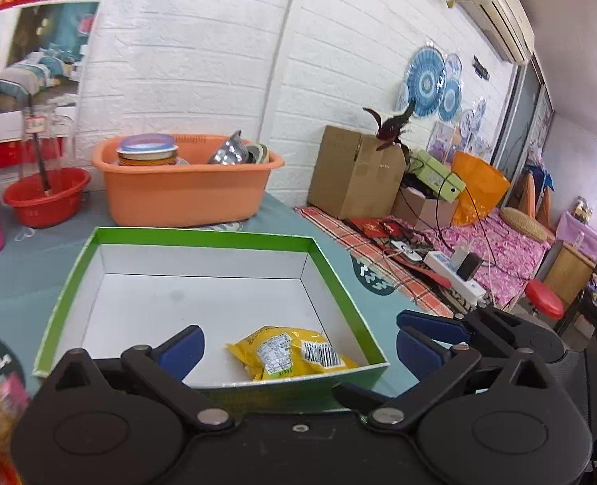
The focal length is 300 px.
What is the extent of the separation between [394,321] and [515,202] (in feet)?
8.830

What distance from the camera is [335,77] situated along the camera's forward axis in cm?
75.6

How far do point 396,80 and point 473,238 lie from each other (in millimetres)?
674

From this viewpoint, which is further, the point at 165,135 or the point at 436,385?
the point at 165,135

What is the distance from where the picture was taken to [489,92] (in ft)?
4.308

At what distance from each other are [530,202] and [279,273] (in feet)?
8.710

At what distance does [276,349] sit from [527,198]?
278.5 centimetres

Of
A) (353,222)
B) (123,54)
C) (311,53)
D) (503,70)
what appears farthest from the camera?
(503,70)

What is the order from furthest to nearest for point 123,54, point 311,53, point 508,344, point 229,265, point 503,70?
point 503,70
point 311,53
point 123,54
point 229,265
point 508,344

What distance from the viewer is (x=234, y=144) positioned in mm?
454

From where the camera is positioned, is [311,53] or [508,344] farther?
[311,53]

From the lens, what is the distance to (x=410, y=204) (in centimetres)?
92.6

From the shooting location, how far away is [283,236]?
37.3 centimetres

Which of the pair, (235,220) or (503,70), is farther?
(503,70)

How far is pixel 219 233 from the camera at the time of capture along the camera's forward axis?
346 millimetres

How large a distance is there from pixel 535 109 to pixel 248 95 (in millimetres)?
2763

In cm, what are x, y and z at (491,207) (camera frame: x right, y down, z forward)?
(86.0, -16.6, 112.2)

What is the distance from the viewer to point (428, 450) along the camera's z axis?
4.4cm

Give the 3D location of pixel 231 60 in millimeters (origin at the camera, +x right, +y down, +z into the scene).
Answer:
(-153, -419, 576)

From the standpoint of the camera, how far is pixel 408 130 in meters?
1.060

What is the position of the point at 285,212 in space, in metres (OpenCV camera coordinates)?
(-0.028, -0.062, 0.615)

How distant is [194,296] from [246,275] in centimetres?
7.8

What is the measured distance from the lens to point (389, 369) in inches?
11.84
